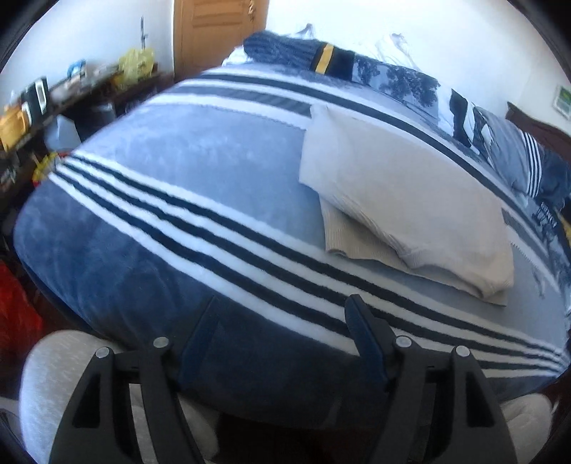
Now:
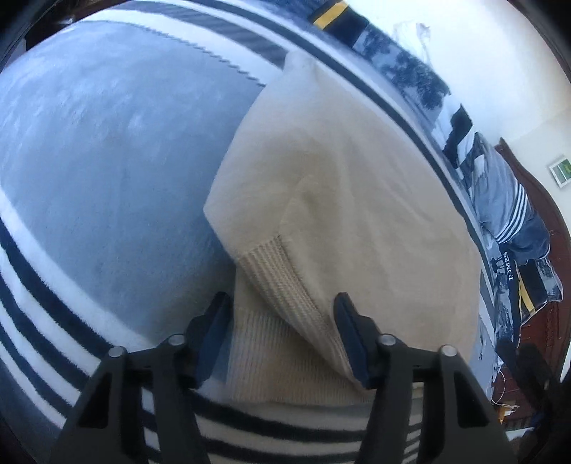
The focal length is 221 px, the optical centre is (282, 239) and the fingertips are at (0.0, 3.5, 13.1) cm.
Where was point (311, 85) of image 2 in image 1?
[331, 122]
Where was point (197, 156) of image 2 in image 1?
[287, 165]
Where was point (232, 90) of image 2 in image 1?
[289, 135]
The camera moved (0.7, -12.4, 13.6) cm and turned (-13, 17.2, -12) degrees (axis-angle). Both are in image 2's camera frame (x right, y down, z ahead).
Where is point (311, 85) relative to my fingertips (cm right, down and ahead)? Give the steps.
In image 1: (331, 122)
Lens distortion: too large to triangulate
Depth by eye ≈ 19.4 cm
Right of the camera ≈ 3.1 cm
Down from the camera ≈ -16.7 cm
From the fingertips = (right, down, depth) − fingertips = (3.1, -16.7, 19.4) − (0.0, 3.5, 13.1) = (3.1, -20.2, 6.3) cm
Between the fingers? no
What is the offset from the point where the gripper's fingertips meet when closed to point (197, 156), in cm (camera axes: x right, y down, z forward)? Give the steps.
In image 1: (287, 165)
Lens distortion: large, but it mostly cancels out here
Corrected for the turn = (287, 165) rotated by (13, -17.2, 12) degrees = (240, 96)
Disparity in y = 96 − 156 = -60 px
Pixels from centre = 96 − 239 = -143 px
Depth = (focal length × move down − pixels from centre × move ahead) / disparity = (221 × (-12.4) − (-143) × 13.6) / (-60) = (-2740.4 − (-1944.8)) / (-60) = -795.6 / (-60) = 13.3 cm
Right of the camera ≈ -5.8 cm
Down from the camera ≈ -5.6 cm
From the fingertips = (right, down, depth) − fingertips = (-5.8, -5.6, 13.3) − (0.0, 3.5, 13.1) = (-5.8, -9.1, 0.2) cm
Between the fingers? no
